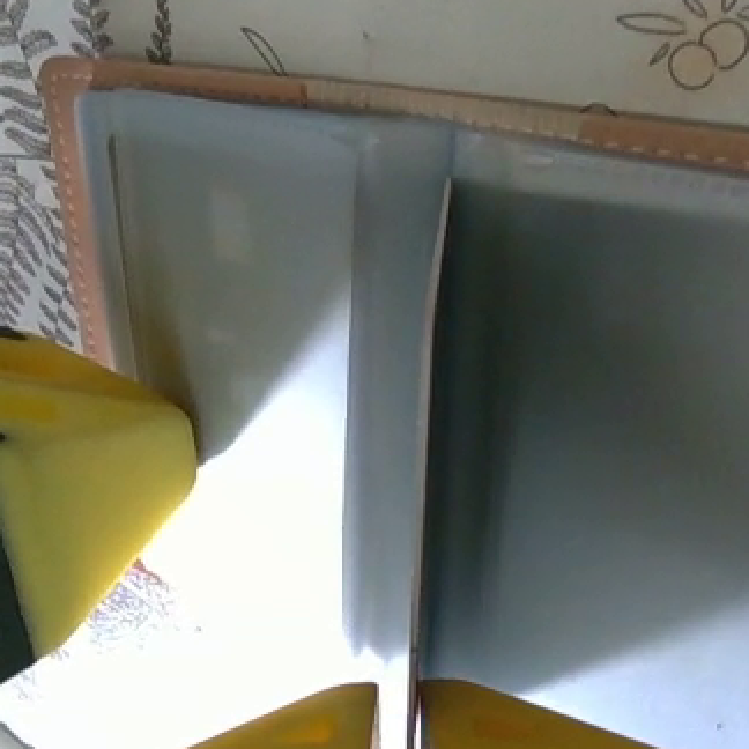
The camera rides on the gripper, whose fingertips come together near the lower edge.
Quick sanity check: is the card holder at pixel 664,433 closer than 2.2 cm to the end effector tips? No
